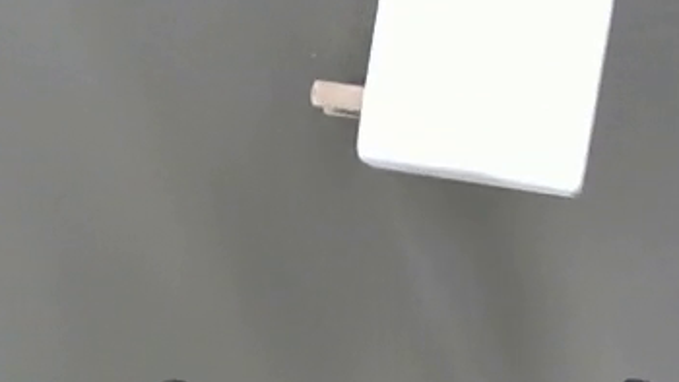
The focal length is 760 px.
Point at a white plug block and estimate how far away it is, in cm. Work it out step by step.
Pixel: (487, 55)
Edges: (372, 50), (598, 84)
Apparent size = √((598 − 372)² + (84 − 50)²) = 229 px
Physical size ≈ 5.4 cm
Distance from the camera = focal length × physical size / apparent size = 760 × 5.4 / 229 = 17.9 cm
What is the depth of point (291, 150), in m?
0.219
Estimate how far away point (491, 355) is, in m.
0.215
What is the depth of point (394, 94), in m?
0.184
